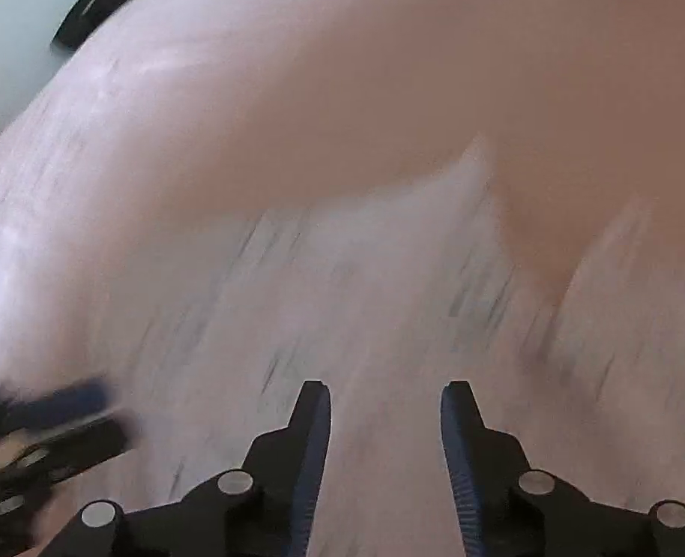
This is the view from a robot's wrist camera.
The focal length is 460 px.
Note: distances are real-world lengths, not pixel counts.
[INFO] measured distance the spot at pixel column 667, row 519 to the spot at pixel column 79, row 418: 35.0 cm
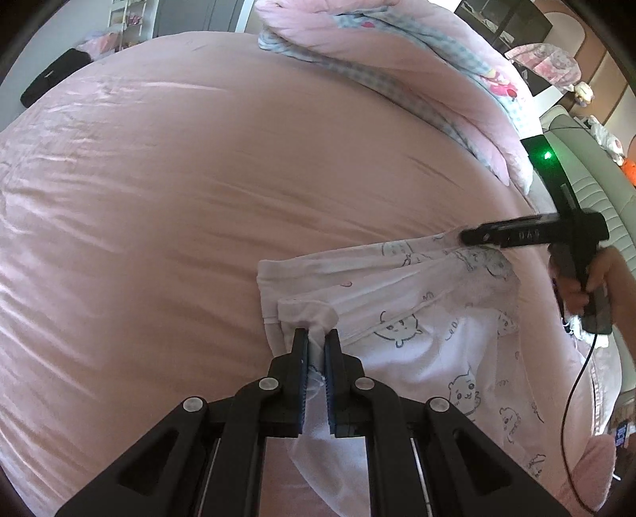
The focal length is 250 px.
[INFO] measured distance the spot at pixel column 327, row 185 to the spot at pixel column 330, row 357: 15.8 cm
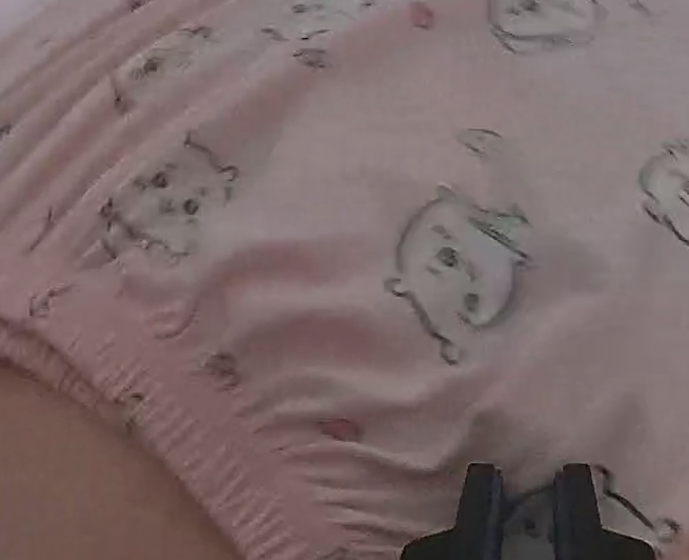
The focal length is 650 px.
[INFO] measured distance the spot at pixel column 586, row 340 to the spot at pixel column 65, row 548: 13.1 cm
